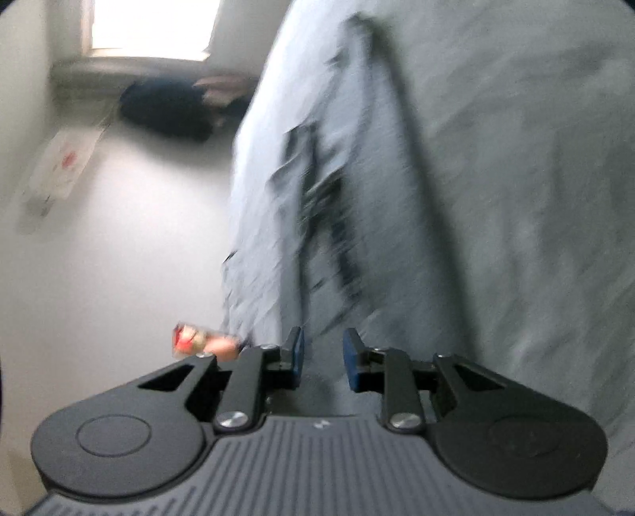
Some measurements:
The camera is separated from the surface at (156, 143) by 1.97 m.
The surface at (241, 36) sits 1.75 m from the camera.
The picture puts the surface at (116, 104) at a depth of 1.82 m.
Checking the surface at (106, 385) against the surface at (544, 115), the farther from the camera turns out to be the surface at (106, 385).
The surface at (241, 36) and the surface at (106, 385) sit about 2.59 m from each other.
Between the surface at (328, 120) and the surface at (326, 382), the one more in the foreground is the surface at (326, 382).
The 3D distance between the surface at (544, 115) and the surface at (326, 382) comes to 0.28 m.
